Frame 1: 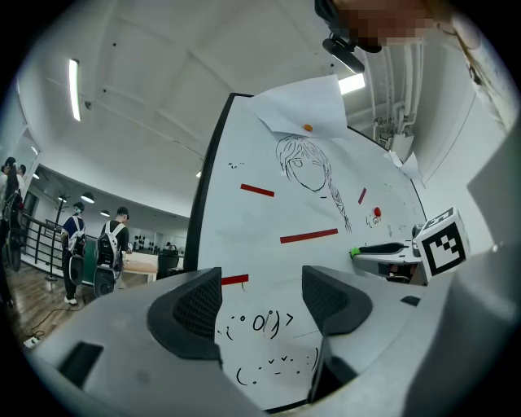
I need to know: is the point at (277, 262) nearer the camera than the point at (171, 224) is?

Yes.

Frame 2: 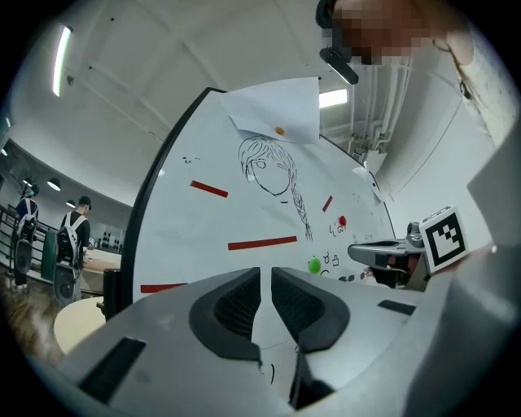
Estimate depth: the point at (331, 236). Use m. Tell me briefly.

Approximately 0.276 meters.

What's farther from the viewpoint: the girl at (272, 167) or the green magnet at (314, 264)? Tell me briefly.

The girl is further.

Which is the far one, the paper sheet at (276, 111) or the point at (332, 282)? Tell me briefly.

The paper sheet at (276, 111).

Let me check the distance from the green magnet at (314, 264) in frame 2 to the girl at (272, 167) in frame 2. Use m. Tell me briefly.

About 0.230 meters, straight-line.

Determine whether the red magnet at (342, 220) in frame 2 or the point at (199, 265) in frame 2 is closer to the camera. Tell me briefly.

I'd say the point at (199, 265) in frame 2.

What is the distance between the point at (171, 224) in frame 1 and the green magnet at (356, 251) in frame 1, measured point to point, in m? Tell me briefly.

approx 3.845 meters

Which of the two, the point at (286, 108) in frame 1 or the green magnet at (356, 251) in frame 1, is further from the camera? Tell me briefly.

It would be the point at (286, 108) in frame 1.

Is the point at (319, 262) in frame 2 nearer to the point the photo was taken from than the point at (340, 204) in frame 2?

Yes.

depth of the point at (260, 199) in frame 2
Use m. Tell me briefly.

The point at (260, 199) in frame 2 sits about 0.229 meters away.

